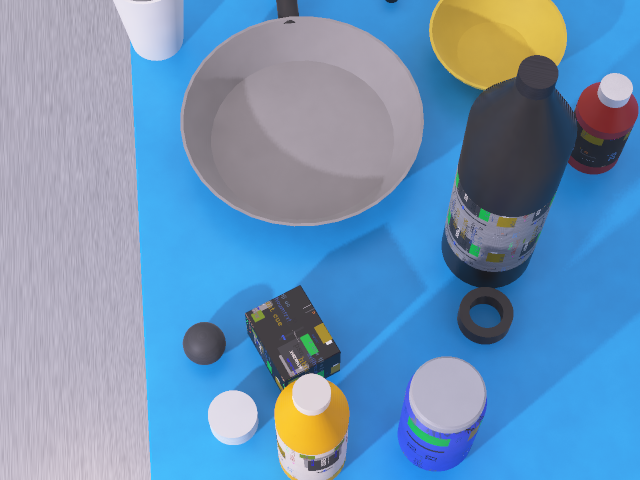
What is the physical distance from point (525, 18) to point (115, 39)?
1.098 m

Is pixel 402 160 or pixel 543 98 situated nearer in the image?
pixel 543 98

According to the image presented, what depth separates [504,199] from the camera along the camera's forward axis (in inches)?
39.85

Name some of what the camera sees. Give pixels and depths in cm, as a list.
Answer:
- bottle (508, 175): 97.6 cm
- jar (441, 413): 99.1 cm

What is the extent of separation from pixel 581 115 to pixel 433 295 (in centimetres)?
22.1

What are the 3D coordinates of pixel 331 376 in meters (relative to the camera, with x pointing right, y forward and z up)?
(0.011, 1.141, -0.127)

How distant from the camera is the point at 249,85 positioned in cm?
127.2

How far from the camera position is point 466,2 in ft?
4.246

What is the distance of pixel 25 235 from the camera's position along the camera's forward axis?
6.720 ft

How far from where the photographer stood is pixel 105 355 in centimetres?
195.8

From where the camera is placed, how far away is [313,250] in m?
1.196

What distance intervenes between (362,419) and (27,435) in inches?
36.68

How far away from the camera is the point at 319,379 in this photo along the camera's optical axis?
0.955m

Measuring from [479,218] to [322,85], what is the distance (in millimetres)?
289

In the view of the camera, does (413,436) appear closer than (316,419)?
No

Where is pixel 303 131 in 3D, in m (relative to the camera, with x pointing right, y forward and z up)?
(-0.017, 1.248, 0.110)

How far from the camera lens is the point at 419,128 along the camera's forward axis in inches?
47.41

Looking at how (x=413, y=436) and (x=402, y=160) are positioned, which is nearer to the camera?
(x=413, y=436)
